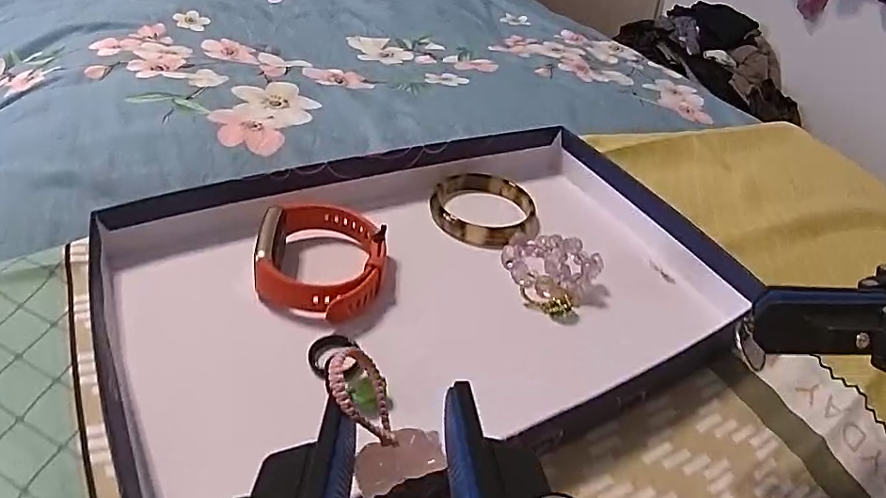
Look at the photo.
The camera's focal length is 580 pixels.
Determine whether the orange watch near (345, 299) is narrower than 2.4 centimeters. Reply YES or NO.
Answer:
NO.
What's the camera's distance to the blue floral quilt near (194, 40)?
Answer:
74.2 centimeters.
Give the depth of the orange watch near (345, 299) relative to the camera.
Answer:
25.2 centimeters.
